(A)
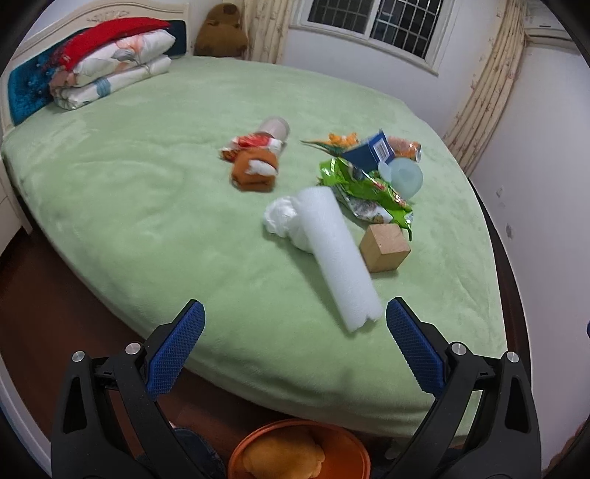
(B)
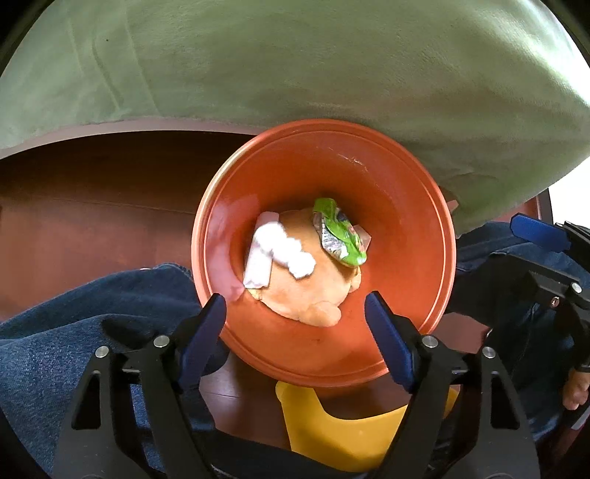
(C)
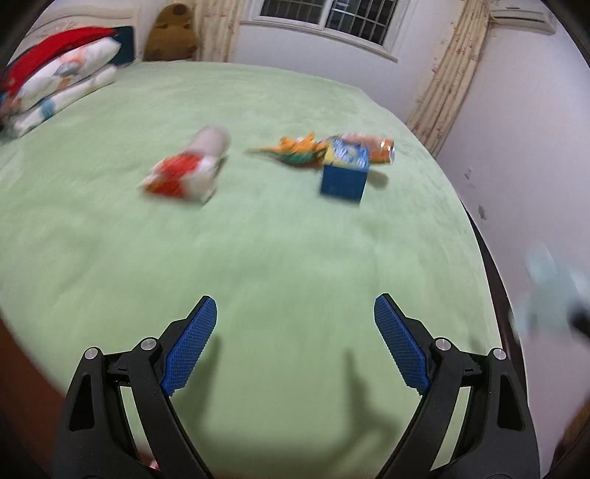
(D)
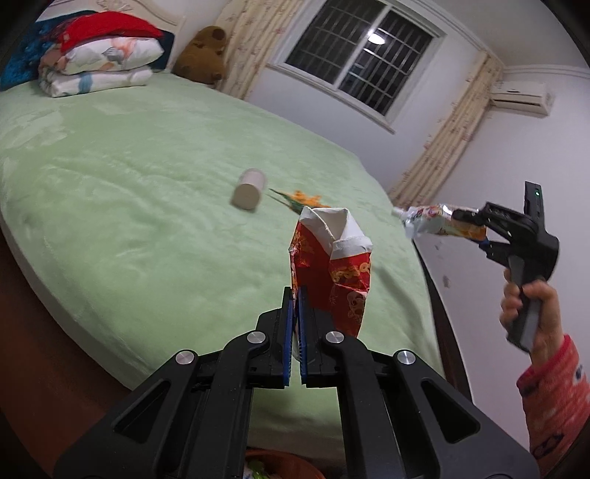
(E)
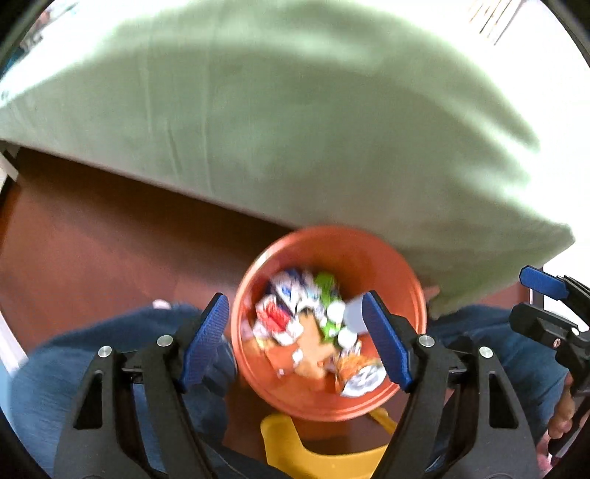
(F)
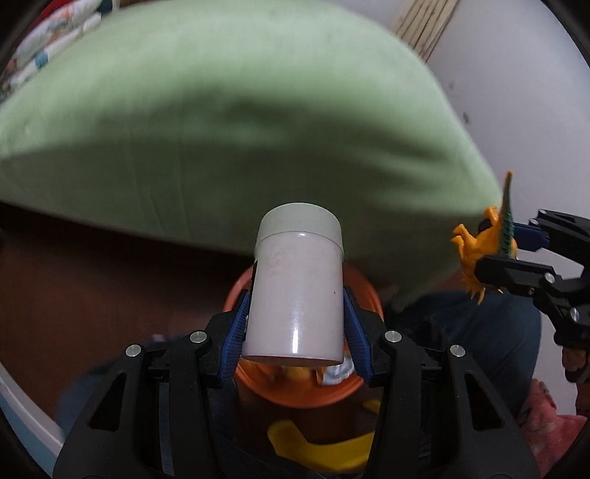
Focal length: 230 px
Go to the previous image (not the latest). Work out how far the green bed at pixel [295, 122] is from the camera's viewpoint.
Somewhere near 150 mm.
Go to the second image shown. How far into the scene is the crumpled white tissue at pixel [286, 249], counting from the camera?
About 309 mm.
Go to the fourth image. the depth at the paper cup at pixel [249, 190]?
About 347 mm.
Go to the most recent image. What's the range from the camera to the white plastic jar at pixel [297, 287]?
Close to 95 mm.
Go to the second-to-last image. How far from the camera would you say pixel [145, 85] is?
Approximately 128 mm.
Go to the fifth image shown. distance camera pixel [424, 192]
170 mm.
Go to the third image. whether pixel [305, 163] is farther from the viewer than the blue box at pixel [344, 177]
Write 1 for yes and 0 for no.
1
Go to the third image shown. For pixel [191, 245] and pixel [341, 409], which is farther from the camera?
I think pixel [191, 245].
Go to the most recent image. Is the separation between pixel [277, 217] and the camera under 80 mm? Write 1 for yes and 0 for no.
0
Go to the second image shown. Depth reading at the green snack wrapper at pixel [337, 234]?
Close to 310 mm.
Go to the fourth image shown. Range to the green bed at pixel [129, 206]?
Roughly 232 mm from the viewpoint.
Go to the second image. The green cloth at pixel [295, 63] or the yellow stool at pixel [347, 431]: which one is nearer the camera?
The green cloth, I think.
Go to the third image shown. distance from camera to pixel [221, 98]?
Close to 503 mm.
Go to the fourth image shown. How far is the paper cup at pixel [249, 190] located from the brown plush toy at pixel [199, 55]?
Approximately 2239 mm.
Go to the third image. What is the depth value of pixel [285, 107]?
The depth is 521 mm.
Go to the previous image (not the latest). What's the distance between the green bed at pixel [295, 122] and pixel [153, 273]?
They're about 514 mm apart.
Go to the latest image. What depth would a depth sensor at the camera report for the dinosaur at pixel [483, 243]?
Looks like 119 mm.
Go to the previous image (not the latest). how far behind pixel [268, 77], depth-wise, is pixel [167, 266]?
Approximately 370 mm.
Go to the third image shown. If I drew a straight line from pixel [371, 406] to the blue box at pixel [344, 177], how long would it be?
It comes to 231 mm.
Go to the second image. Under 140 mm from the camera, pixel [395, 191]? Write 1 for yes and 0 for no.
0
